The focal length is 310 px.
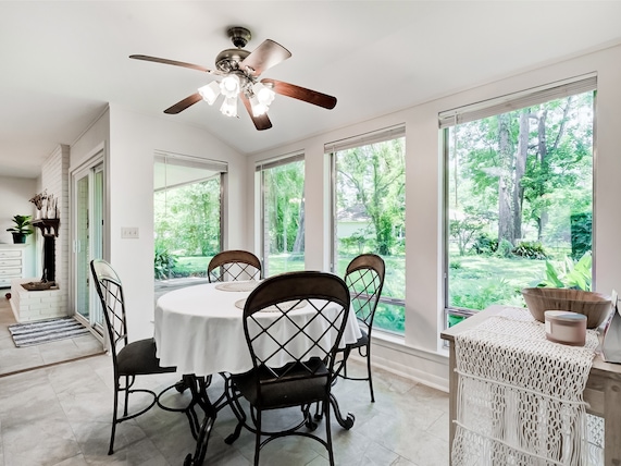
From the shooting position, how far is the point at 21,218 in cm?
637

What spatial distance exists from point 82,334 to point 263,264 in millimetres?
2263

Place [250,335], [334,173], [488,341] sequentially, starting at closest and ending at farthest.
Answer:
[488,341] < [250,335] < [334,173]

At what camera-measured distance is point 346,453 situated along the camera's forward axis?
166cm

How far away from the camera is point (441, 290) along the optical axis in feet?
8.01

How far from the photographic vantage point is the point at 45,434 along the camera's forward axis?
1795 millimetres

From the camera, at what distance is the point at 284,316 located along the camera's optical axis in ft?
4.81

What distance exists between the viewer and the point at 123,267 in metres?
2.99

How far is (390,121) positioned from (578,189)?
1.40m

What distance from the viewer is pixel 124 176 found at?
3.02 m

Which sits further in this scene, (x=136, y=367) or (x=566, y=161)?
(x=566, y=161)

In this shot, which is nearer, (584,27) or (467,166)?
(584,27)

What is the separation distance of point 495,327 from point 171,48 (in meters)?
2.49

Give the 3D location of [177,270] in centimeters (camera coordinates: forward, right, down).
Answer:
(357, -154, 44)

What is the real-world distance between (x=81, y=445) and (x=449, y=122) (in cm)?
316

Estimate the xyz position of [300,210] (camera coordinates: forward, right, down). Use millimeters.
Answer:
(3551, -114, -253)

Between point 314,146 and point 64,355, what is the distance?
3.25 m

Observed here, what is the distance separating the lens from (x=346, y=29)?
6.36ft

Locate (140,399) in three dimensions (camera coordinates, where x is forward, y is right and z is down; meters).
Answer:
(2.21, -1.22, 1.19)

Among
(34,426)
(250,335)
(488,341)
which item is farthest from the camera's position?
(34,426)

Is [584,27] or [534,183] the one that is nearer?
[584,27]

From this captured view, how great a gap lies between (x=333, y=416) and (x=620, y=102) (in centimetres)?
245

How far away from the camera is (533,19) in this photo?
172 centimetres
